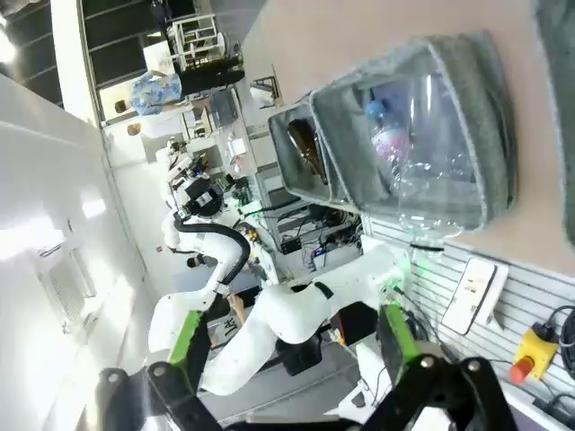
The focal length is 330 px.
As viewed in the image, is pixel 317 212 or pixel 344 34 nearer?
pixel 344 34

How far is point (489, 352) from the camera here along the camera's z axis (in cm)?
60.2

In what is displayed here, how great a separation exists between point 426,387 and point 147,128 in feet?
16.107

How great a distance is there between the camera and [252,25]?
309.0 cm

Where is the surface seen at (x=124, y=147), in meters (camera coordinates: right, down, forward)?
(-2.661, -1.219, 4.728)

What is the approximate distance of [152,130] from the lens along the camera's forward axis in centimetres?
431.7

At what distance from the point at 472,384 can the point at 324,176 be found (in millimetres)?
729

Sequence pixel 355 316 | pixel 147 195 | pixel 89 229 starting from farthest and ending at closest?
1. pixel 147 195
2. pixel 89 229
3. pixel 355 316

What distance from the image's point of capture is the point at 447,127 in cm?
39.0

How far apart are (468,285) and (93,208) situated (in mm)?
4183

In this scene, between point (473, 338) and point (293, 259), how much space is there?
174.5 centimetres

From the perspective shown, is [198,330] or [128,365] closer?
[198,330]

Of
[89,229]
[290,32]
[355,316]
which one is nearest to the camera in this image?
[290,32]

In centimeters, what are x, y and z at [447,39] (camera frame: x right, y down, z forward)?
(16.2, -18.6, 26.4)

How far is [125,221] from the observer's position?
481.0 cm

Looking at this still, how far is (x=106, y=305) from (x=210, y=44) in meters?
3.751

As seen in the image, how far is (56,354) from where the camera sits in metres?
1.857

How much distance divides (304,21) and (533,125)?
55.4 cm

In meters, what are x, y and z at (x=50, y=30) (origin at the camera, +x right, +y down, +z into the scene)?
(-3.898, -3.166, 3.597)

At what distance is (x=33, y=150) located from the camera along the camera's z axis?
237.5 centimetres

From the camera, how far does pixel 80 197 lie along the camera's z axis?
3290 mm

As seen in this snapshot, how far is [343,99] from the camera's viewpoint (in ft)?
1.718

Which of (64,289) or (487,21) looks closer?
(487,21)
